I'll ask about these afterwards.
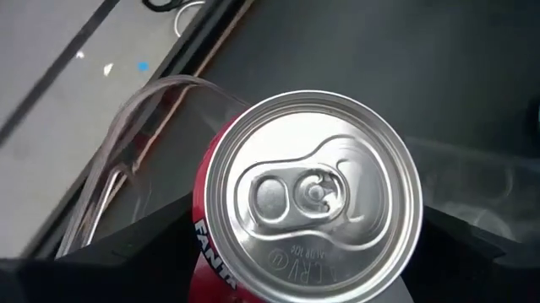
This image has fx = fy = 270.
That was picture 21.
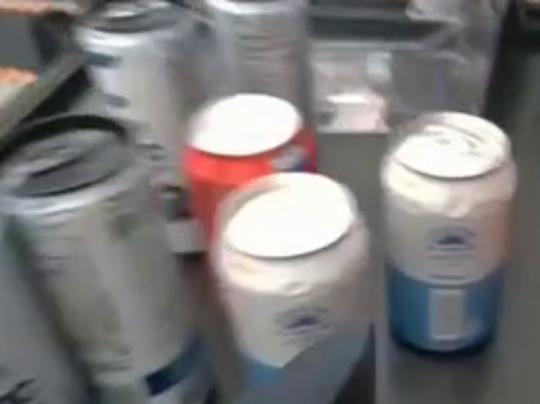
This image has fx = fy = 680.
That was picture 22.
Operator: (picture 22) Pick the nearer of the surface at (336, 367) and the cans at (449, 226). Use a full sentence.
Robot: Of the surface at (336, 367) and the cans at (449, 226), the one in front from the camera's view is the surface at (336, 367).
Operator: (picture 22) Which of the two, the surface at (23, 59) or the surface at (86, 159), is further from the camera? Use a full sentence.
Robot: As for the surface at (23, 59) and the surface at (86, 159), the farther away is the surface at (23, 59).
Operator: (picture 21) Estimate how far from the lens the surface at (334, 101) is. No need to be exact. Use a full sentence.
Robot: The distance between the camera and the surface at (334, 101) comes out to 7 cm.
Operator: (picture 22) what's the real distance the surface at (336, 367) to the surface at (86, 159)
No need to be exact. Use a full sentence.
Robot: From the surface at (336, 367) to the surface at (86, 159) it is 21 cm.
